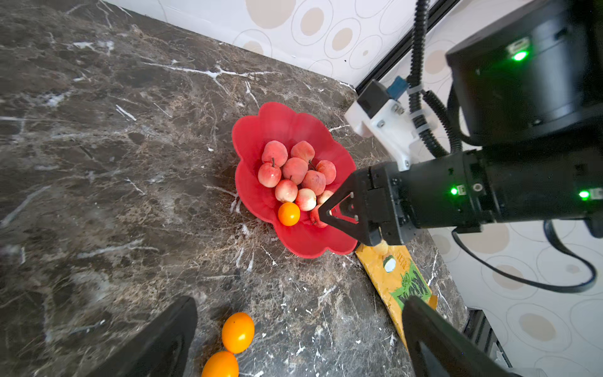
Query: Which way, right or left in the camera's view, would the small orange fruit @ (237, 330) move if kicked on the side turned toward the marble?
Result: right
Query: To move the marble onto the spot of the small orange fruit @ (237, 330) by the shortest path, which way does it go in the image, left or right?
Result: right
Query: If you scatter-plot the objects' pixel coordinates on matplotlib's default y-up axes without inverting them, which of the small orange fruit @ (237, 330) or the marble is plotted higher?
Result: the small orange fruit
